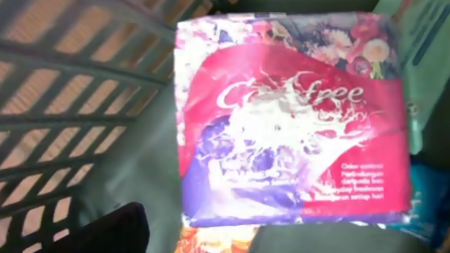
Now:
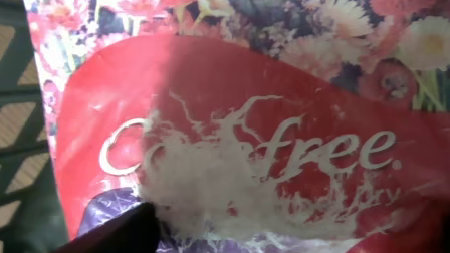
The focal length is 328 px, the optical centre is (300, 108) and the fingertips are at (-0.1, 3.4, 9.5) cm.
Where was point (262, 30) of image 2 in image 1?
[303, 43]
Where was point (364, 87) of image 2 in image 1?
[348, 68]
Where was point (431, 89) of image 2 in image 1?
[377, 69]
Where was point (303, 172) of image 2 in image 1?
[323, 102]
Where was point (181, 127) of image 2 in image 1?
[267, 83]
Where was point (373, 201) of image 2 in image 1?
[354, 117]
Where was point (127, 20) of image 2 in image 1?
[234, 36]
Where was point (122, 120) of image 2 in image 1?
[230, 83]
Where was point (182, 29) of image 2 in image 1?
[265, 41]
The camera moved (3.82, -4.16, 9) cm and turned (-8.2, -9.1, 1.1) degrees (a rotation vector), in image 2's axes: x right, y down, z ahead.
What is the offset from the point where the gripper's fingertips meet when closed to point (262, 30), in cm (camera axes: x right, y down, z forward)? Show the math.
In image 1: (303, 43)
Lens distortion: small
Without the rotation = (303, 43) rotated by (8.2, 9.1, -1.1) degrees = (355, -10)
Shift in x = 355 - 262 = 93 px
Pixels from centre = 355 - 300 = 55 px
Depth = (focal length * move right - pixels from centre * move ahead) / shift = (328 * 3.82 - 55 * 9) / 93 = (1252.96 - 495) / 93 = 757.96 / 93 = 8.2 cm
Right of the camera = (x - centre x) * depth / focal length = (262 - 300) * 8.2 / 328 = -0.9 cm
Down from the camera = (y - centre y) * depth / focal length = (30 - 108) * 8.2 / 328 = -1.9 cm
From the fingertips = (right, down, depth) - fingertips = (-0.9, -1.9, 8.2) - (-0.1, 3.4, 9.5) = (-0.8, -5.3, -1.3) cm
Between the fingers? no
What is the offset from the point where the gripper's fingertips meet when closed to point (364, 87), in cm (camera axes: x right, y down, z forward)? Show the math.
In image 1: (348, 68)
Lens distortion: small
Without the rotation = (348, 68) rotated by (8.2, 9.1, -1.1) degrees = (404, 15)
Shift in y = 15 - 87 = -72 px
Pixels from centre = 15 - 108 = -93 px
Depth = (focal length * move down - pixels from centre * move ahead) / shift = (328 * (-4.16) - (-93) * 9) / (-72) = (-1364.48 - (-837)) / (-72) = -527.48 / (-72) = 7.3 cm
Right of the camera = (x - centre x) * depth / focal length = (364 - 300) * 7.3 / 328 = 1.4 cm
Down from the camera = (y - centre y) * depth / focal length = (87 - 108) * 7.3 / 328 = -0.5 cm
From the fingertips = (right, down, depth) - fingertips = (1.4, -0.5, 7.3) - (-0.1, 3.4, 9.5) = (1.5, -3.9, -2.2) cm
Between the fingers? no
